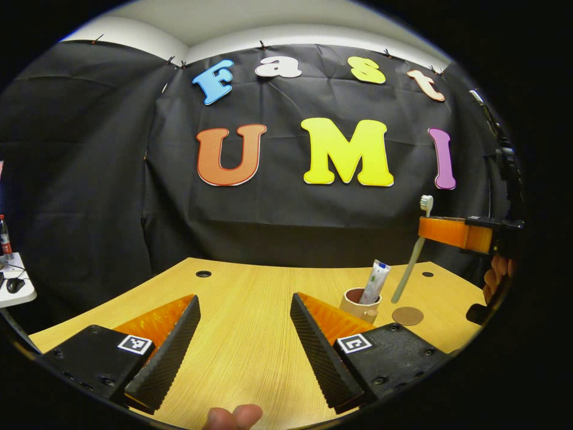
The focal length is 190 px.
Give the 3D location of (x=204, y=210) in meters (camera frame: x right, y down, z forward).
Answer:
(-0.319, -0.021, 0.695)

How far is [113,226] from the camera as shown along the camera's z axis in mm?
488

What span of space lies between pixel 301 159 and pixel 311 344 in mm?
659

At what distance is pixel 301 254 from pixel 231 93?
834mm

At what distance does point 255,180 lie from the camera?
681 mm

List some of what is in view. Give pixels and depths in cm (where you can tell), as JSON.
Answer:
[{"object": "white toothbrush", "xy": [412, 257]}, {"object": "beige cup", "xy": [359, 309], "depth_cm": 26.4}, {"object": "round brown coaster", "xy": [407, 316]}, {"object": "wooden desk", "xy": [250, 334], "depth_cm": 27.8}, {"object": "toothpaste tube", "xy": [377, 280], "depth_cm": 27.6}]

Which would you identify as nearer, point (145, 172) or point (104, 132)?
point (104, 132)

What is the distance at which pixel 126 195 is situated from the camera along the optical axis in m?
0.545

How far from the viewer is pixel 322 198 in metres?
0.666

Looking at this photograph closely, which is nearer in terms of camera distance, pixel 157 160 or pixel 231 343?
pixel 231 343

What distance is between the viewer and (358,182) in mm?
655

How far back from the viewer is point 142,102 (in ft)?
1.725

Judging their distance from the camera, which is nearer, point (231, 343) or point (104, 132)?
point (231, 343)

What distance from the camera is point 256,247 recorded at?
690mm

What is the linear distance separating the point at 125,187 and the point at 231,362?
0.747 metres

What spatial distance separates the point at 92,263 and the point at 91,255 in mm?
34

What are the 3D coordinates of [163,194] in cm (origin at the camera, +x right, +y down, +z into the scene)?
(-48.9, -10.0, 65.1)

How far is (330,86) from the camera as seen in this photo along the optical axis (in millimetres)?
636
